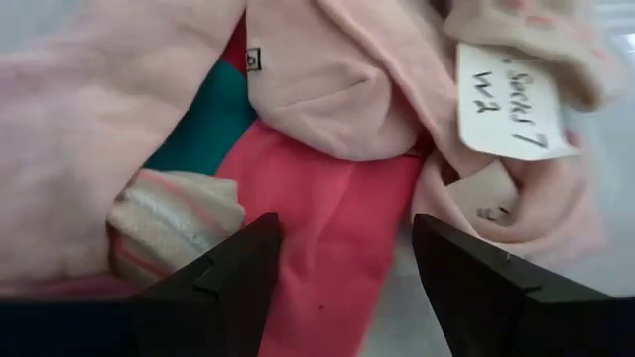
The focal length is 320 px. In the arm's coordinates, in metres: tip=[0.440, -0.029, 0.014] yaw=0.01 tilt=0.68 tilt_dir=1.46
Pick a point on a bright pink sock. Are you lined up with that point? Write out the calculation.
Bright pink sock: pixel (338, 198)
Going straight down, the gripper lands at: (347, 231)
Error right in the picture ≈ -0.004 m
Error up in the picture ≈ 0.009 m
Picture right, in the arm's axes = (cos(yaw), sin(yaw)) = (cos(0.01), sin(0.01)) = (1.000, 0.010)
Picture up, in the arm's axes = (-sin(yaw), cos(yaw)) = (-0.010, 1.000)
Move = error right * picture right + error up * picture up = -0.004 * (1.000, 0.010) + 0.009 * (-0.010, 1.000) = (-0.004, 0.009) m
Target = tip + move = (0.440, -0.029) + (-0.004, 0.009) = (0.436, -0.020) m
Length of the move = sqrt((-0.004)^2 + 0.009^2) = 0.010 m
Lined up (within 0.02 m)? 0.010 < 0.02, so yes
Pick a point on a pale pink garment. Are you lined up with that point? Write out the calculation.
Pale pink garment: pixel (100, 87)
Going straight down, the gripper lands at: (347, 231)
Error right in the picture ≈ -0.078 m
Error up in the picture ≈ 0.039 m
Picture right, in the arm's axes = (cos(yaw), sin(yaw)) = (cos(0.01), sin(0.01)) = (1.000, 0.010)
Picture up, in the arm's axes = (-sin(yaw), cos(yaw)) = (-0.010, 1.000)
Move = error right * picture right + error up * picture up = -0.078 * (1.000, 0.010) + 0.039 * (-0.010, 1.000) = (-0.078, 0.038) m
Target = tip + move = (0.440, -0.029) + (-0.078, 0.038) = (0.362, 0.009) m
Length of the move = sqrt((-0.078)^2 + 0.038^2) = 0.087 m
Lined up (within 0.02 m)? 0.087 >= 0.02, so no
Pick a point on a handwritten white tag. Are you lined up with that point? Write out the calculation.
Handwritten white tag: pixel (510, 123)
Going straight down, the gripper lands at: (347, 231)
Error right in the picture ≈ 0.050 m
Error up in the picture ≈ 0.032 m
Picture right, in the arm's axes = (cos(yaw), sin(yaw)) = (cos(0.01), sin(0.01)) = (1.000, 0.010)
Picture up, in the arm's axes = (-sin(yaw), cos(yaw)) = (-0.010, 1.000)
Move = error right * picture right + error up * picture up = 0.050 * (1.000, 0.010) + 0.032 * (-0.010, 1.000) = (0.050, 0.033) m
Target = tip + move = (0.440, -0.029) + (0.050, 0.033) = (0.490, 0.004) m
Length of the move = sqrt(0.050^2 + 0.033^2) = 0.060 m
Lined up (within 0.02 m)? 0.060 >= 0.02, so no
